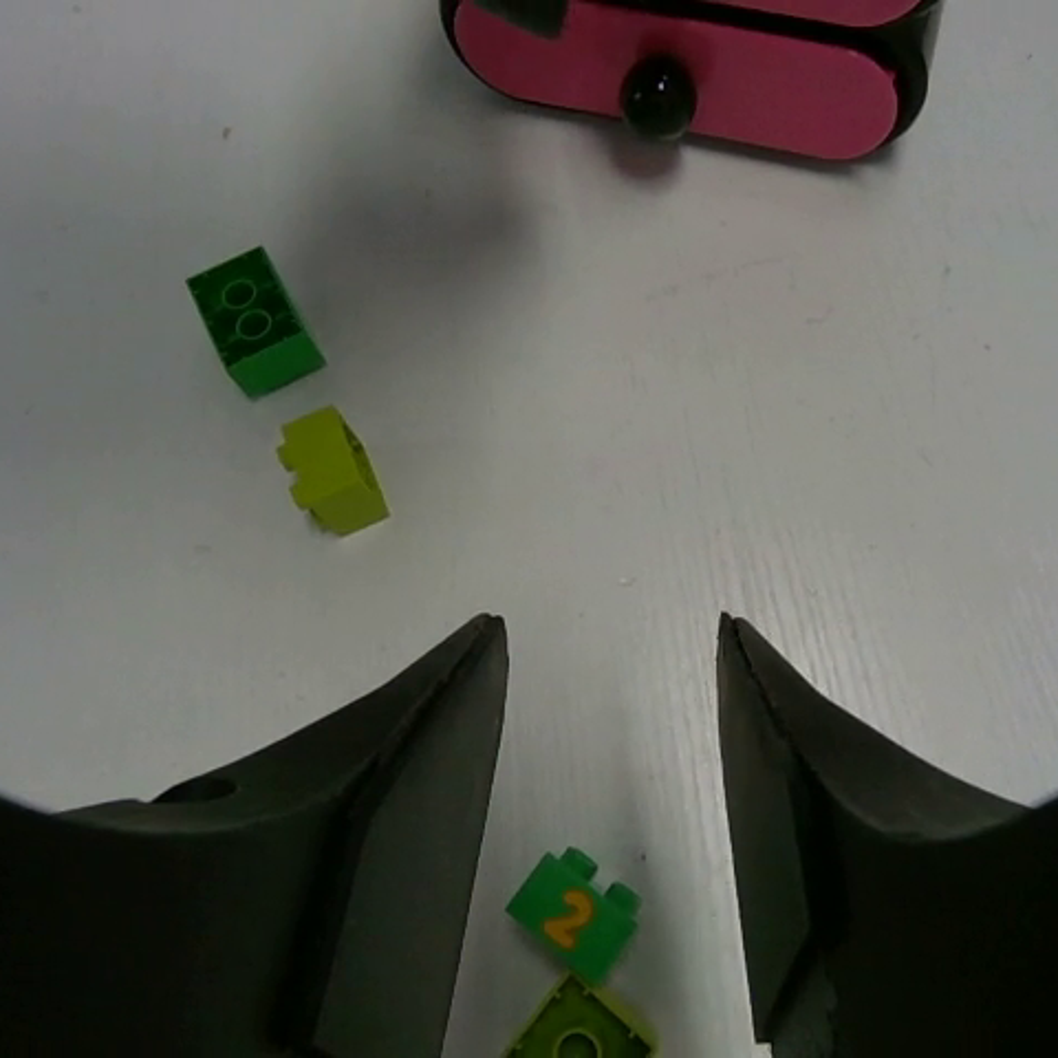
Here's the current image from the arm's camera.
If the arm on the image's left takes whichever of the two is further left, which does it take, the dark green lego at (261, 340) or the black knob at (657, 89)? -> the dark green lego
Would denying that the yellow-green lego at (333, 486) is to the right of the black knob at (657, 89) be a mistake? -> no
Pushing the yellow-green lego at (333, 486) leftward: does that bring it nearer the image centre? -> no
